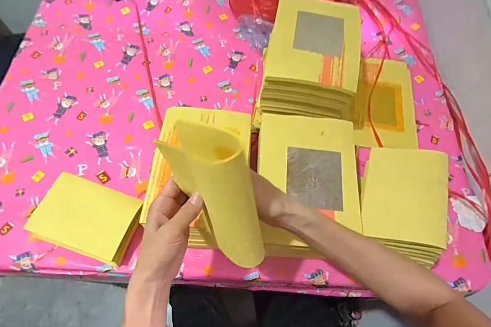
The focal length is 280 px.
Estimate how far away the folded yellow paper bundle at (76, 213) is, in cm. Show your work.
Edges: (41, 200), (132, 235)
Actual span ≈ 16.9 cm
Span in pixels = √((132 − 41)² + (235 − 200)²) = 97 px
Distance from the camera = focal length × actual span ÷ span in pixels = 280 × 16.9 ÷ 97 = 48.8 cm
